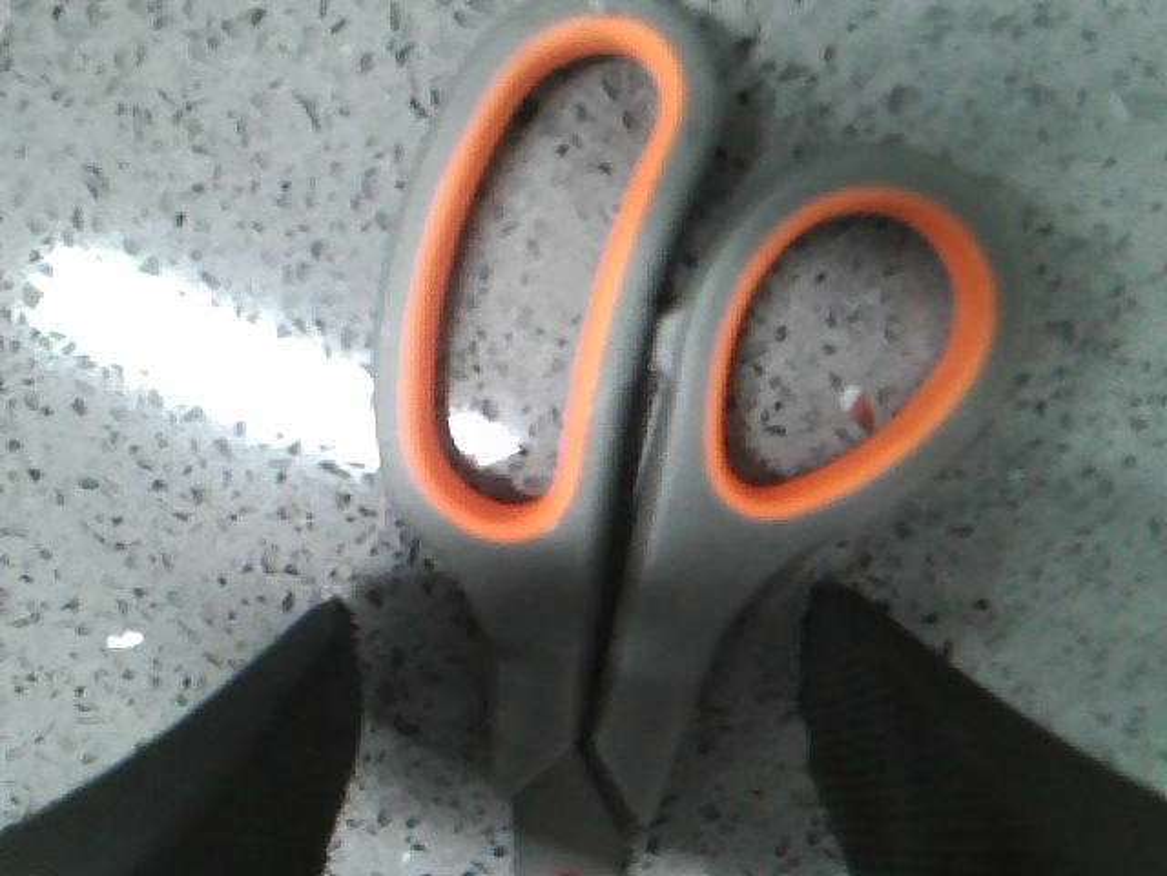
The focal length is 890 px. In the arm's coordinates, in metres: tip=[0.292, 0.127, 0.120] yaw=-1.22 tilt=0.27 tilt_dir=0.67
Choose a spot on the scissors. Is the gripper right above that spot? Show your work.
Scissors: pixel (609, 583)
Where the gripper would land: (595, 660)
Offset right in the picture ~ 0.002 m
Offset up in the picture ~ 0.010 m
Picture right, in the arm's axes = (cos(yaw), sin(yaw)) = (cos(-1.22), sin(-1.22)) = (0.344, -0.939)
Picture up, in the arm's axes = (-sin(yaw), cos(yaw)) = (0.939, 0.344)
Move = offset right * picture right + offset up * picture up = 0.002 * (0.344, -0.939) + 0.010 * (0.939, 0.344) = (0.010, 0.002) m
Goal = tip + move = (0.292, 0.127) + (0.010, 0.002) = (0.302, 0.129) m
Distance to move = sqrt(0.010**2 + 0.002**2) = 0.010 m
Lined up (within 0.02 m)? 0.010 < 0.02, so yes
